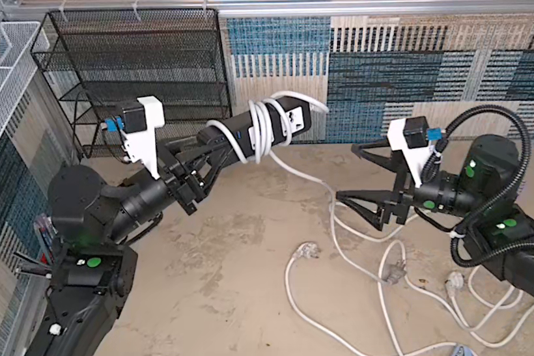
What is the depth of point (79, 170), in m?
0.53
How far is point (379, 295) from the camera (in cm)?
92.3
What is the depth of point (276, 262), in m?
1.03
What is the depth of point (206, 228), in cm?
108.1
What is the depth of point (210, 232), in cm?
107.4
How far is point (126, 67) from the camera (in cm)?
108.3
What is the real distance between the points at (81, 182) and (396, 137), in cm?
37.5
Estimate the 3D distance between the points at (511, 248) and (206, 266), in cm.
62.1
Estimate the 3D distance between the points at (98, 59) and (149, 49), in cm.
11.6
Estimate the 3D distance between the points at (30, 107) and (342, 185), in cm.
71.7
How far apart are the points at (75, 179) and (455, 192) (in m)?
0.47
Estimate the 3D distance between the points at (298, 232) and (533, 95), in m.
0.65
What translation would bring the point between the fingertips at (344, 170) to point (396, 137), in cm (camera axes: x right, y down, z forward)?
5.6, -3.7, -9.1
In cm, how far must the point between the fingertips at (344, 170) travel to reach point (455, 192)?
15.6
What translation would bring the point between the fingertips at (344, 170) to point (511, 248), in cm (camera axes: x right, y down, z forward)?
18.7, 10.0, -12.3
